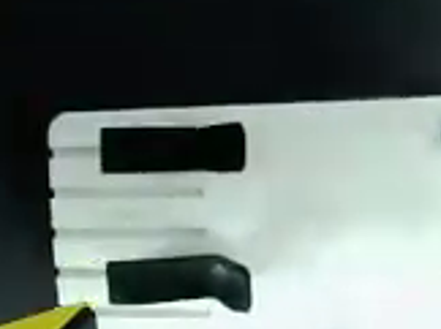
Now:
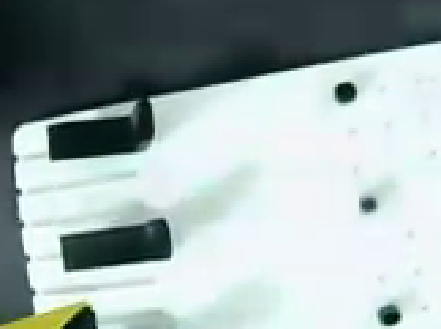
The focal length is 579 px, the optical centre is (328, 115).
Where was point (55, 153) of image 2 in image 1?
[109, 163]
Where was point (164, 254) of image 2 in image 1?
[240, 304]
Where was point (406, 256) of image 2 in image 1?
out of view
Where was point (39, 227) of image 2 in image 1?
[73, 237]
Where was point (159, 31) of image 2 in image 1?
[242, 25]
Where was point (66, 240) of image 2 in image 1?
[113, 266]
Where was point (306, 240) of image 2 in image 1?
[389, 292]
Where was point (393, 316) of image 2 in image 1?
out of view
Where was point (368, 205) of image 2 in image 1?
out of view
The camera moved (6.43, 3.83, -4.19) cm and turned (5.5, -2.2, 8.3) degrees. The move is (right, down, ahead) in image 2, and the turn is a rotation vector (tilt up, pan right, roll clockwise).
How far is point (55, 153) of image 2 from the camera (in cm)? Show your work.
Match in image 1: (109, 163)
Lens distortion: too large to triangulate
Depth by eye ~ 28.6 cm
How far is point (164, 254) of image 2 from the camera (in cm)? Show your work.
Match in image 1: (240, 304)
Lens distortion: too large to triangulate
Depth by eye ~ 26.8 cm
